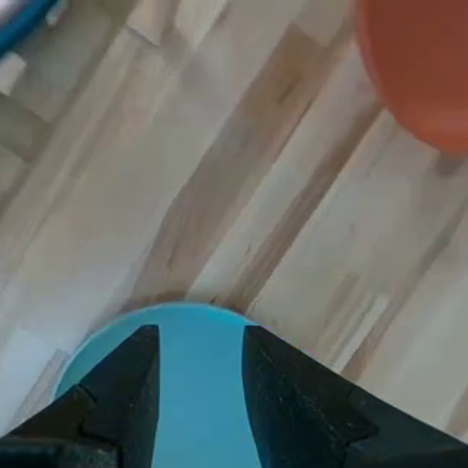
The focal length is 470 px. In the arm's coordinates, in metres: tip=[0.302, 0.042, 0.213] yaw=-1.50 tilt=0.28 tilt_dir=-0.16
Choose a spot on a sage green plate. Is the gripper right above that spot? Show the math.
Sage green plate: at (196, 407)
Where the gripper would land: (159, 268)
Error right in the image ≈ 0.028 m
Error up in the image ≈ -0.104 m
Image right, in the arm's axes = (cos(yaw), sin(yaw)) = (cos(-1.50), sin(-1.50)) = (0.071, -0.997)
Image up, in the arm's axes = (-sin(yaw), cos(yaw)) = (0.997, 0.071)
Move = error right × image right + error up × image up = 0.028 × (0.071, -0.997) + (-0.104) × (0.997, 0.071) = (-0.102, -0.035) m
New position = tip + move = (0.302, 0.042) + (-0.102, -0.035) = (0.200, 0.007) m
Distance to move = √((-0.102)² + (-0.035)²) = 0.108 m
Lined up (within 0.02 m)? 0.108 ≥ 0.02, so no
